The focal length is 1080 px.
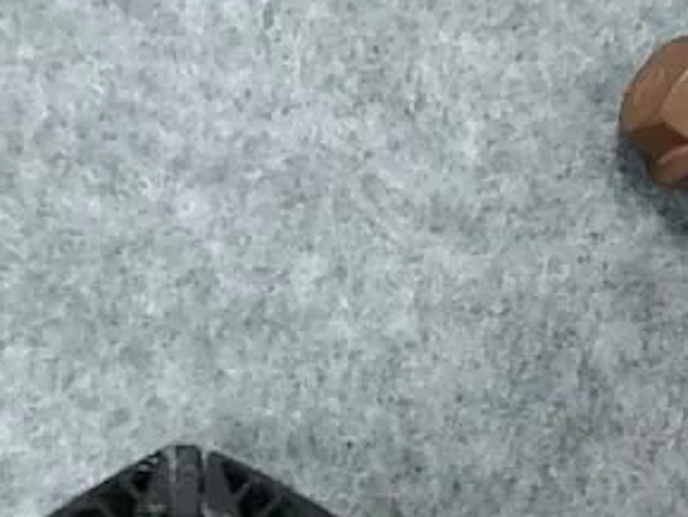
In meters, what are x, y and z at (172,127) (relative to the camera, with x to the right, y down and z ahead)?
(-0.022, -0.017, 0.137)

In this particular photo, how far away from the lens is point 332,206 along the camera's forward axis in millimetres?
140

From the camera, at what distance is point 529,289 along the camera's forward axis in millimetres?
143

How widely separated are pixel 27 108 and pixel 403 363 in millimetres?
58

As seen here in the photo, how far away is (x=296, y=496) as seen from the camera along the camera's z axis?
113 mm

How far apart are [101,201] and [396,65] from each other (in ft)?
0.139

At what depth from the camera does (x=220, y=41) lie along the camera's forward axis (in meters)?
0.140

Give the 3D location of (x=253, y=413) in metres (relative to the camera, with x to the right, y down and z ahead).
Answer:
(-0.011, 0.019, 0.134)

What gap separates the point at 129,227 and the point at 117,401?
2.2cm

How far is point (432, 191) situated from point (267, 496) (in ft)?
0.159

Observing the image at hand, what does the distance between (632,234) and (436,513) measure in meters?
0.045

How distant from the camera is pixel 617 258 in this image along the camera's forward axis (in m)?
0.146

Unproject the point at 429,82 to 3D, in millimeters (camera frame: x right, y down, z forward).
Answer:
(11, -23, 144)

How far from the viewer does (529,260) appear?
0.143m

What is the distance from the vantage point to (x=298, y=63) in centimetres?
14.1

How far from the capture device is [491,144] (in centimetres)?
14.5

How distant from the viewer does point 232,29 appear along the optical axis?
0.140 m

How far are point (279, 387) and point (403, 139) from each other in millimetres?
36
